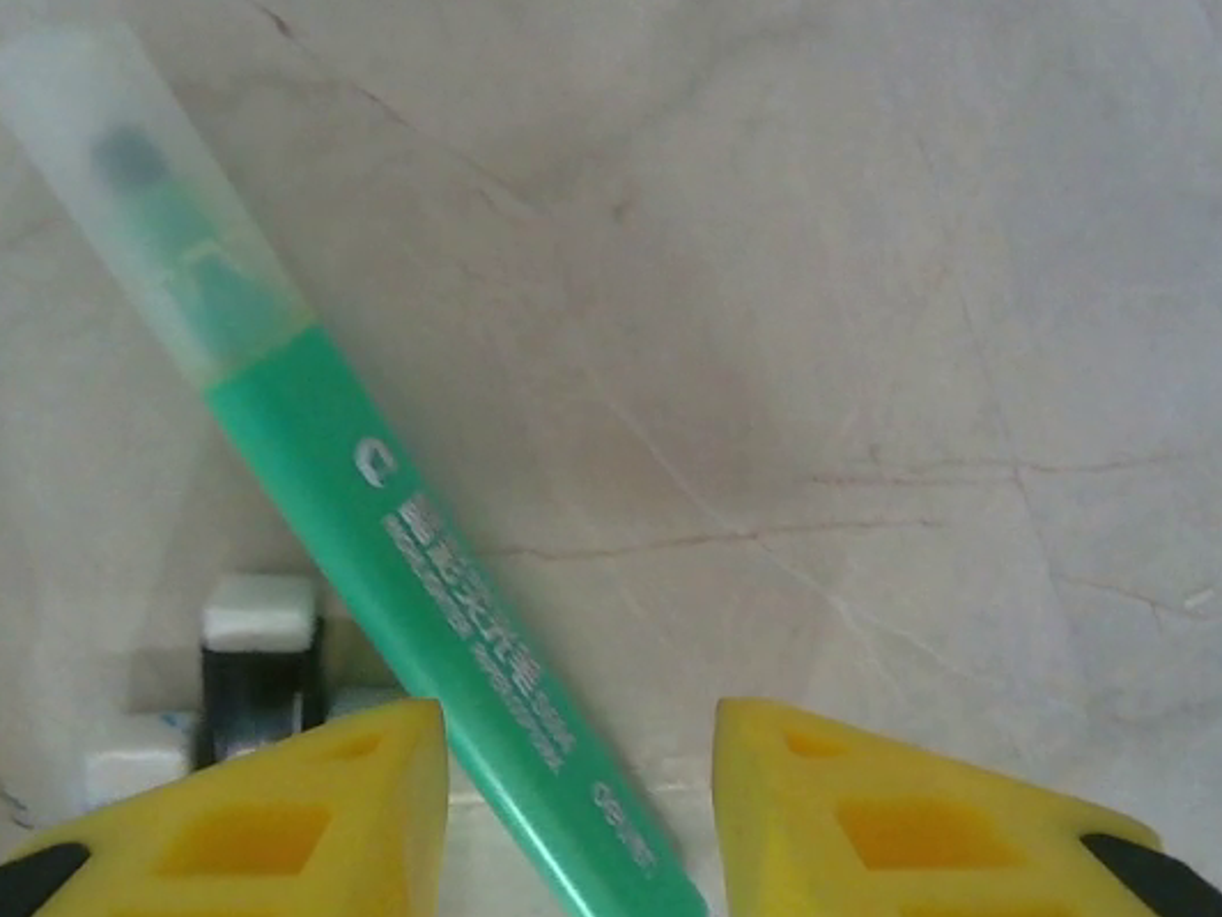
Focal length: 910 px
1. With y measured upward from the image's bottom edge, is the y of the green pen located at column 426, row 587 greater than the y of the frosted cap located at column 138, row 196?
no
2. As the camera sees it, on which side, left or right, is the green pen located at column 426, row 587 free to be touched without a sideways swipe also catching the frosted cap located at column 138, row 196?
right
3. Is the green pen located at column 426, row 587 lost if only the right half of the frame is kept?
yes
4. Suppose the image is mirrored so that its left and right trade places. Is the frosted cap located at column 138, row 196 then on the left or right side?
right
